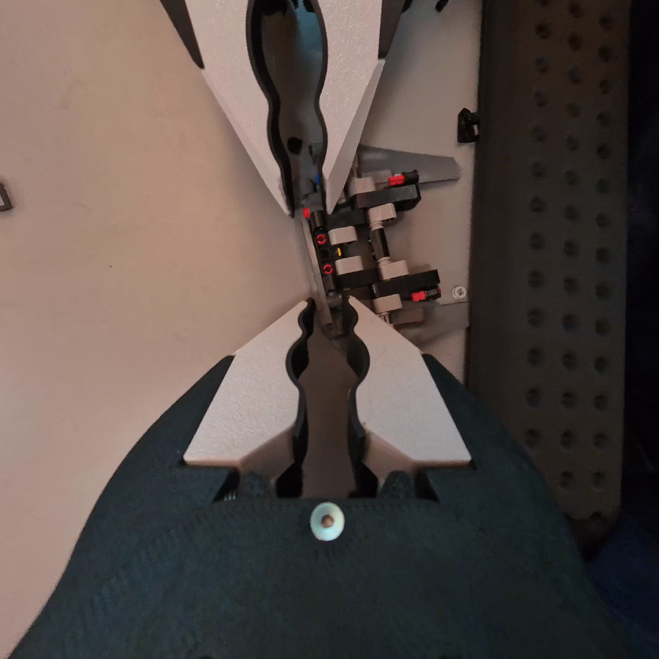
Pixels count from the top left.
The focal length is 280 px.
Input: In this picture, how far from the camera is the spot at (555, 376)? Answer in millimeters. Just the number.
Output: 154
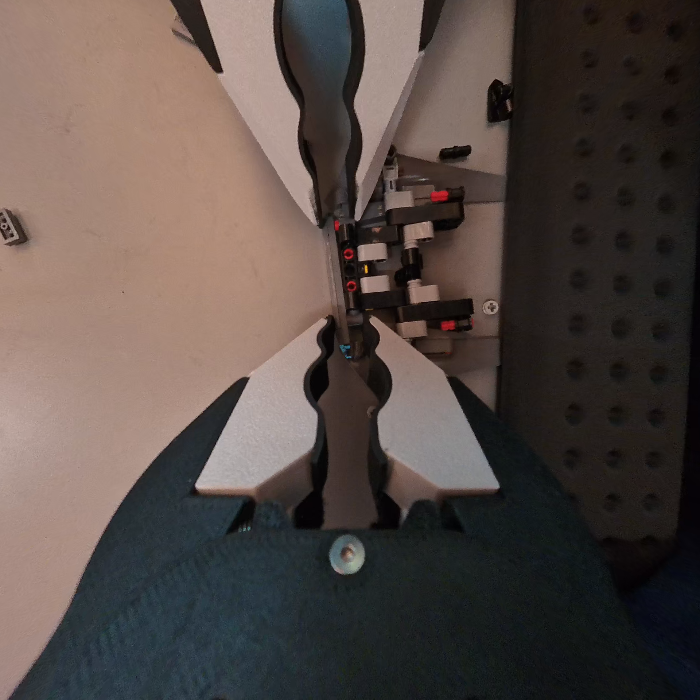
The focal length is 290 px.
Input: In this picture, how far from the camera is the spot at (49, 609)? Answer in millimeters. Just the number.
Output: 150
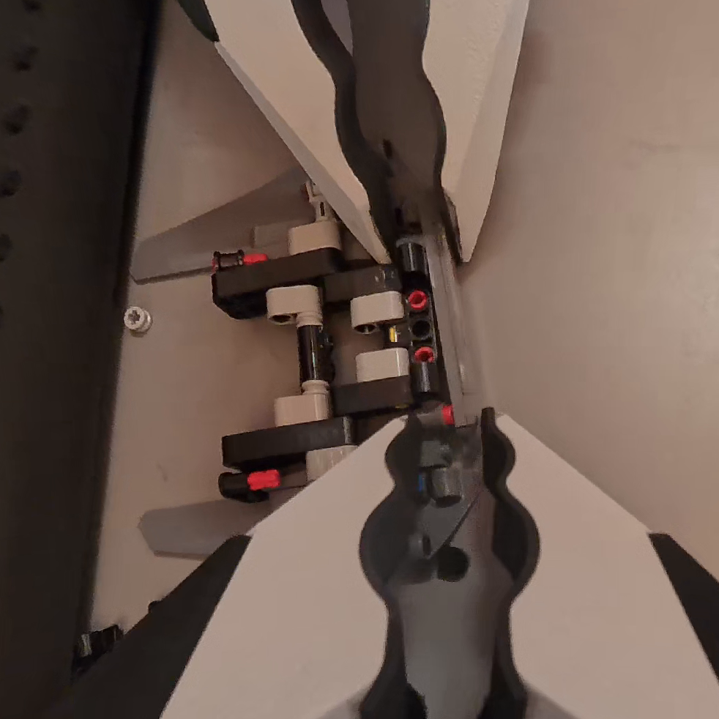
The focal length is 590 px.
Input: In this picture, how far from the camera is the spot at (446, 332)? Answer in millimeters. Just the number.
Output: 159
